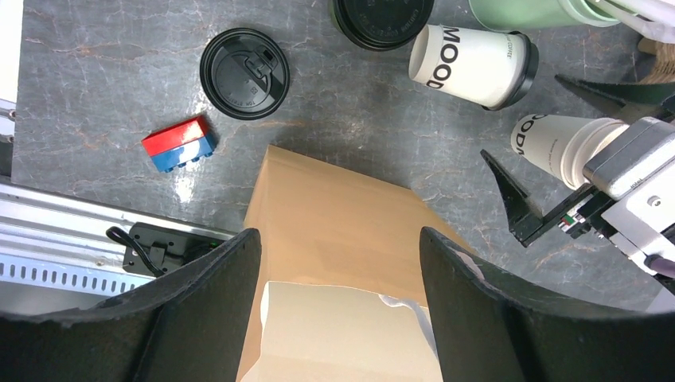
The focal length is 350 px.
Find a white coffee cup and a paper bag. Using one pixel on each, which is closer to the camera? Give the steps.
White coffee cup: at (474, 64), depth: about 34.8 cm
Paper bag: at (338, 220), depth: about 27.8 cm
Compare the depths: 27.8 < 34.8
Closer: paper bag
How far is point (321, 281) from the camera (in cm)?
19.1
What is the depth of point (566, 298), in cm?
7.5
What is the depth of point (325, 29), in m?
0.391
